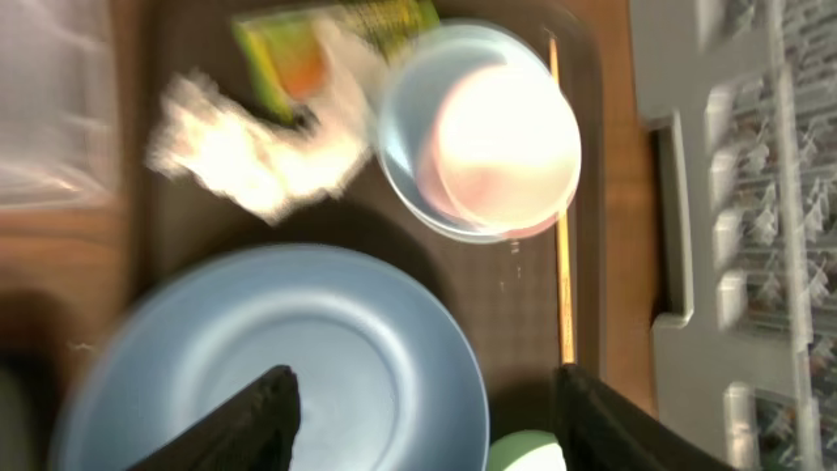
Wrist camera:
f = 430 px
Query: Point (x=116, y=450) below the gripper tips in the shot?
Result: yes
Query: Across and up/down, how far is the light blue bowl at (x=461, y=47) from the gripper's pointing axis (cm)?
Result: 2.3 to the right, 6.2 up
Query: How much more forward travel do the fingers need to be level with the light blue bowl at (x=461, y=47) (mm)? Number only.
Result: 199
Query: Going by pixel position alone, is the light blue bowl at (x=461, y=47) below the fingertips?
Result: no
